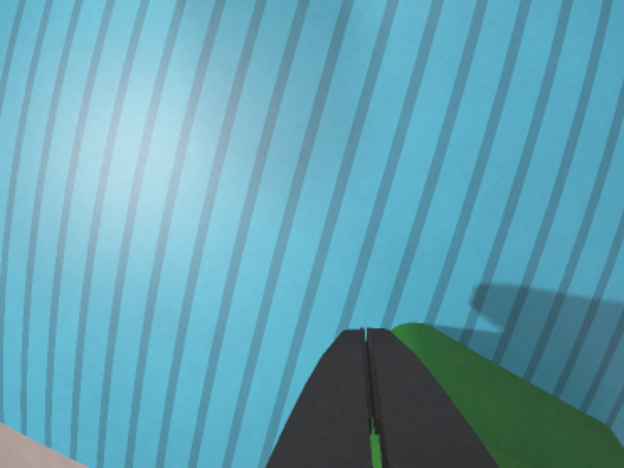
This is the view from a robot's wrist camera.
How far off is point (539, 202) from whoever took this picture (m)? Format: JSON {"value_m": 0.198}
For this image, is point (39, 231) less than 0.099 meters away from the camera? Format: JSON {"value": false}
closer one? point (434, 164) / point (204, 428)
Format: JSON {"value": "point (434, 164)"}
